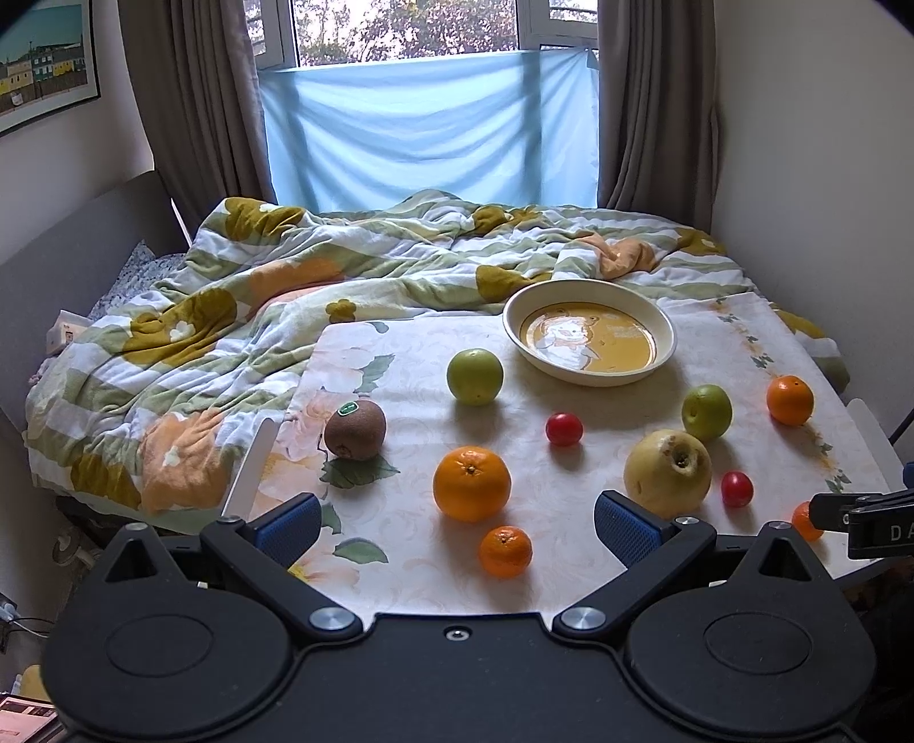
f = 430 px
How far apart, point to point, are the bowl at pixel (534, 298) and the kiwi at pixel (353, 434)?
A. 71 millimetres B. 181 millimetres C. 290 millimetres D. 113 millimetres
C.
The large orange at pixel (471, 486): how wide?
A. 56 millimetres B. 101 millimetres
A.
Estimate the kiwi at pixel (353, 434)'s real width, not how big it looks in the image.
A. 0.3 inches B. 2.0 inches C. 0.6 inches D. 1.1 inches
B.
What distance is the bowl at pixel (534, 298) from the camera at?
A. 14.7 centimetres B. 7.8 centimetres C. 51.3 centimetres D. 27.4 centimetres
C.
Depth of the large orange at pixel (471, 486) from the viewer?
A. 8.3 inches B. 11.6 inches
B.
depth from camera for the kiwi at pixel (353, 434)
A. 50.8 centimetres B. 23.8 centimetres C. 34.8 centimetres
C.
